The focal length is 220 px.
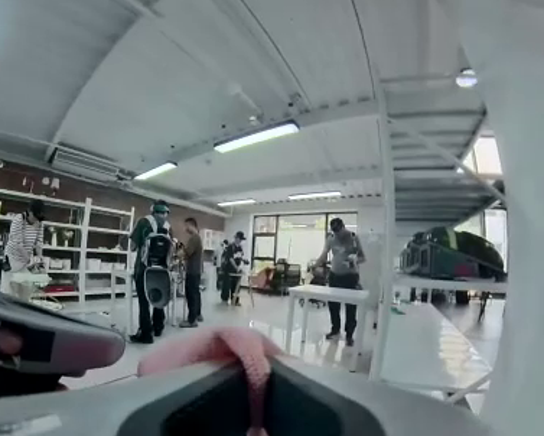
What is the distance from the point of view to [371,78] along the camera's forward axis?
6.582 ft

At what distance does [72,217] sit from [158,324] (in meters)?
3.13

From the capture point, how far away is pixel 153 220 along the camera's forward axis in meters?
2.25

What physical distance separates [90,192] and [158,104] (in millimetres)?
2996

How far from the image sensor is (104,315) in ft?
8.38

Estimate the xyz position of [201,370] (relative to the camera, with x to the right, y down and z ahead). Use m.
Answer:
(-0.030, 0.064, 0.075)

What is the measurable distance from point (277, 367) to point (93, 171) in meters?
5.29

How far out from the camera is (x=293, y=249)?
522.7cm

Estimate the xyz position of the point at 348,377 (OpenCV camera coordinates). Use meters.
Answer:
(0.032, 0.063, 0.071)

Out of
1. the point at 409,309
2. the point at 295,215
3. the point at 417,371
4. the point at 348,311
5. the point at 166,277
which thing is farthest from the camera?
the point at 295,215

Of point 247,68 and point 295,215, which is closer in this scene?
point 247,68

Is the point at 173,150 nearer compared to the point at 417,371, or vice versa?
the point at 417,371

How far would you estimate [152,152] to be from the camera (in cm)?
369.1

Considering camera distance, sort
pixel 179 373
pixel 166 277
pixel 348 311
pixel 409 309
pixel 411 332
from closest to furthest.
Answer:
pixel 179 373 < pixel 411 332 < pixel 409 309 < pixel 166 277 < pixel 348 311

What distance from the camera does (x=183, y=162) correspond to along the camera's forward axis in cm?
370.3

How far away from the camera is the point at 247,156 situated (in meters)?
3.92

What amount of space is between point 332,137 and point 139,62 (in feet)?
8.74

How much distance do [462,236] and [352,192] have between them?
424.5cm

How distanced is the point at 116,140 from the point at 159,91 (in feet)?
5.32

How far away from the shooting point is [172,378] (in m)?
0.07

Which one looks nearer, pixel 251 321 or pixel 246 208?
pixel 251 321

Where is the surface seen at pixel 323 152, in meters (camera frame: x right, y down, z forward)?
(0.883, -1.127, 3.654)

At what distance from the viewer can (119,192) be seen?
447.3 cm
